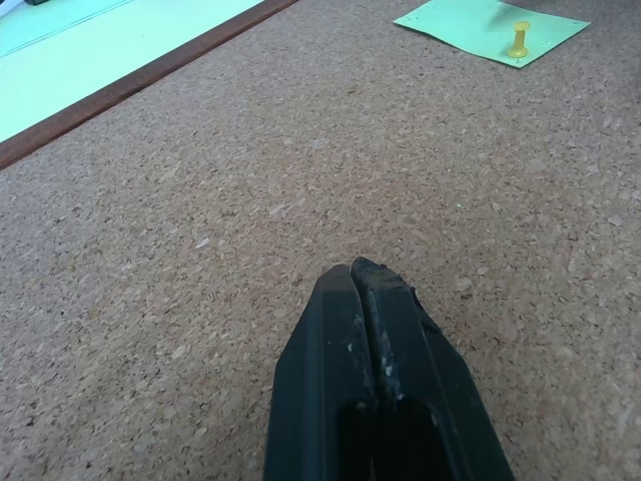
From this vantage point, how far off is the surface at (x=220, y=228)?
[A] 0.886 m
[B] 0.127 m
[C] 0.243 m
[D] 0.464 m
B
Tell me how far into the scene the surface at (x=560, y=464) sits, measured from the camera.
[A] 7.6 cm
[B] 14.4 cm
A
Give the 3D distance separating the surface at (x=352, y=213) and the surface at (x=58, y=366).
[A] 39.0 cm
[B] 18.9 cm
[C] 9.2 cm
C
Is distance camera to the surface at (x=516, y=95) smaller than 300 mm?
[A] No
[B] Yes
B
